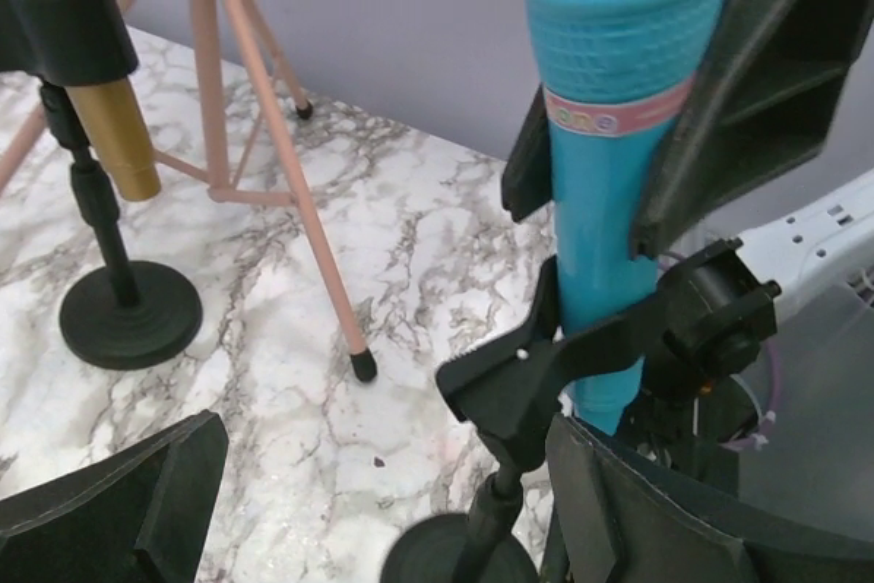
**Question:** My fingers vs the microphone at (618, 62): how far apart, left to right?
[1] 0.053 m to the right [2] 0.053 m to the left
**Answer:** 1

